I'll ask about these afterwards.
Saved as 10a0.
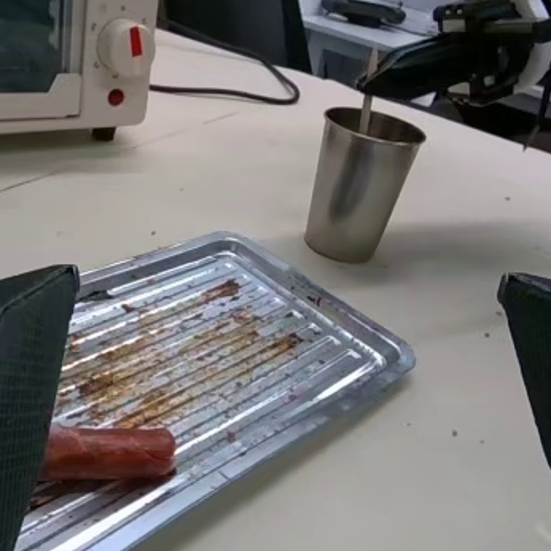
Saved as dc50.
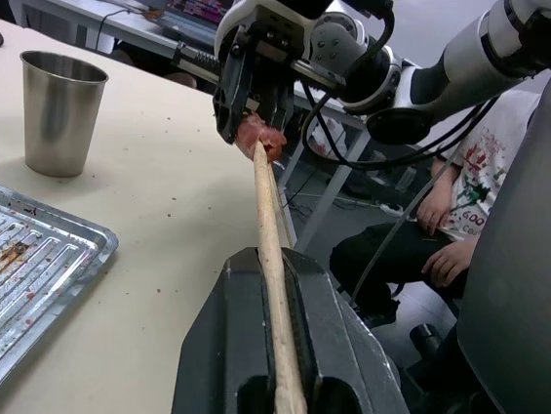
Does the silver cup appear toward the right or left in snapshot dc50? left
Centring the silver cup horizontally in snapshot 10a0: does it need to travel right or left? left
